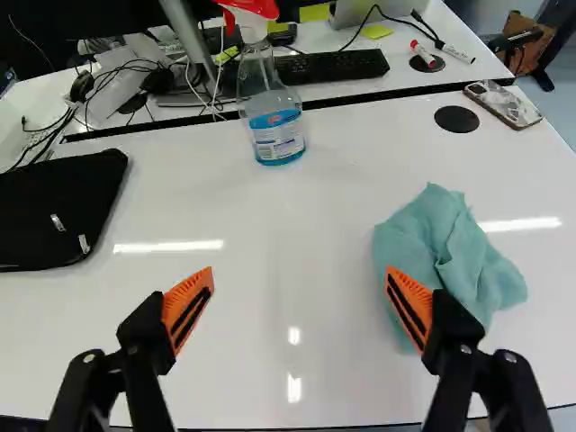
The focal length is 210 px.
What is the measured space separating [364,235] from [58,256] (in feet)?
1.651

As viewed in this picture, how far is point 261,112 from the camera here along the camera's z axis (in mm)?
353

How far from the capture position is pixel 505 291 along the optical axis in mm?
282

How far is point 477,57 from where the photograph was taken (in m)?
0.558

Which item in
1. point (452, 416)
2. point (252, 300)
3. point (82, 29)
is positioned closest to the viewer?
point (452, 416)

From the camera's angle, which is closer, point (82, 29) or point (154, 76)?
point (82, 29)

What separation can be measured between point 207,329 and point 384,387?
241 millimetres

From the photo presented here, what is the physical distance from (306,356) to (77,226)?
1.462 ft

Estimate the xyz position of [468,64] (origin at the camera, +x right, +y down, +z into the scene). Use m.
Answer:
(0.450, -0.417, 0.547)

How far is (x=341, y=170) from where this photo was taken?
1.419 ft

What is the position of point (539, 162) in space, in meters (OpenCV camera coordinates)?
(0.463, -0.117, 0.395)

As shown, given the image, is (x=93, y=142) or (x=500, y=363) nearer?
(x=500, y=363)

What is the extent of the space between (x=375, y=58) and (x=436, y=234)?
514 millimetres

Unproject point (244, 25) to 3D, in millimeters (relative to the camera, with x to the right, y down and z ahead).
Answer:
(-66, -250, 267)

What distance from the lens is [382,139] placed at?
462mm

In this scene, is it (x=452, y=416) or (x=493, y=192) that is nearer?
(x=452, y=416)

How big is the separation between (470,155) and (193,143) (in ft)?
1.954

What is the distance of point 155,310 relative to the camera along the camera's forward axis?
0.386ft

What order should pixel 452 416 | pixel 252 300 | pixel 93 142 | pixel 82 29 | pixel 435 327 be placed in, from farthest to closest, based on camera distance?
pixel 93 142 → pixel 82 29 → pixel 252 300 → pixel 435 327 → pixel 452 416

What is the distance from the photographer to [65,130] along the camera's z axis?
574 mm

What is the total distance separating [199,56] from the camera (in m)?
0.488

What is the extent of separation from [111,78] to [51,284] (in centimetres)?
55.9

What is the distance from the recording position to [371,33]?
2.147 ft
